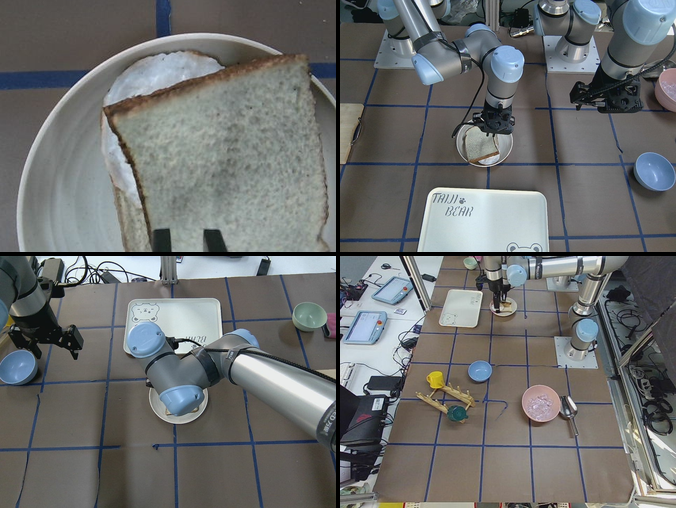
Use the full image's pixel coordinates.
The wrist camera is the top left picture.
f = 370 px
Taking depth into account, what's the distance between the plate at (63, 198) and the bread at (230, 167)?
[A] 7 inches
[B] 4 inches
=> [B] 4 inches
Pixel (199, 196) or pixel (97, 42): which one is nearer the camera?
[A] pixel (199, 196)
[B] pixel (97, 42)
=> [A] pixel (199, 196)
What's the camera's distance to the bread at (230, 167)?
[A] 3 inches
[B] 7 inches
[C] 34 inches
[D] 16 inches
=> [B] 7 inches
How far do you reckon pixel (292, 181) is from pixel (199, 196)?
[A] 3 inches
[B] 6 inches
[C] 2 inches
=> [C] 2 inches
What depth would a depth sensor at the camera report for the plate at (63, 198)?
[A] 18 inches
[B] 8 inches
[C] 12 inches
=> [B] 8 inches
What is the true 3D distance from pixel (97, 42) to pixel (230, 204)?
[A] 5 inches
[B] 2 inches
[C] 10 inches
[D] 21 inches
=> [A] 5 inches
